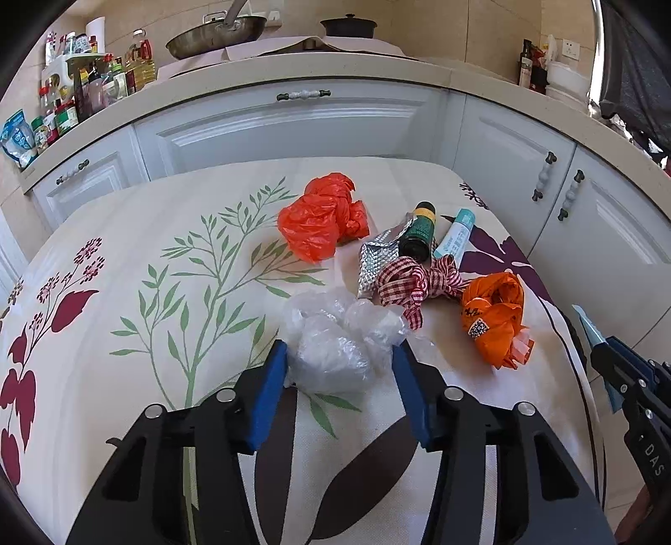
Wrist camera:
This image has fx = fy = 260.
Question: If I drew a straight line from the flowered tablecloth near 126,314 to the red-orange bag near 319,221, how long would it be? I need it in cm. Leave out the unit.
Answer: 16.9

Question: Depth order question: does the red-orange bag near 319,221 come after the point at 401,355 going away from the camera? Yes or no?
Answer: yes

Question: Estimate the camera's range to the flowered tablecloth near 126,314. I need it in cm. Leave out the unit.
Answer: 14.9

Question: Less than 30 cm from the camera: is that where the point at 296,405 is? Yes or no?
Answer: yes

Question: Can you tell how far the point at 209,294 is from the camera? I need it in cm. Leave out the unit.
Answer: 16.7

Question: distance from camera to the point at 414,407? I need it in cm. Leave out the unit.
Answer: 8.1

